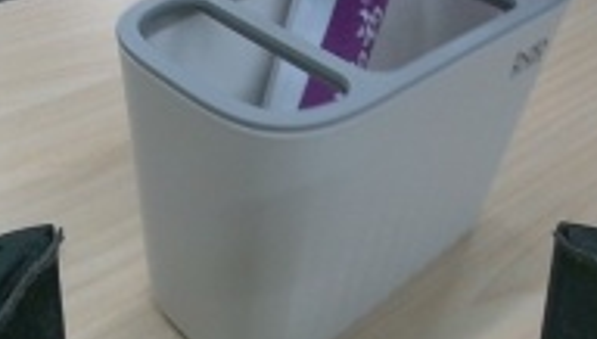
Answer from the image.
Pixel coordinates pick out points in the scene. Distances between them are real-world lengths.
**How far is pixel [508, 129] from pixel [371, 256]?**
7.6 cm

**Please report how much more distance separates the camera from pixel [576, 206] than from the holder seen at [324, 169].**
15.6 cm

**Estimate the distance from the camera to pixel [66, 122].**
33.4 cm

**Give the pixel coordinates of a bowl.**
This image doesn't seem to have a bowl in it.

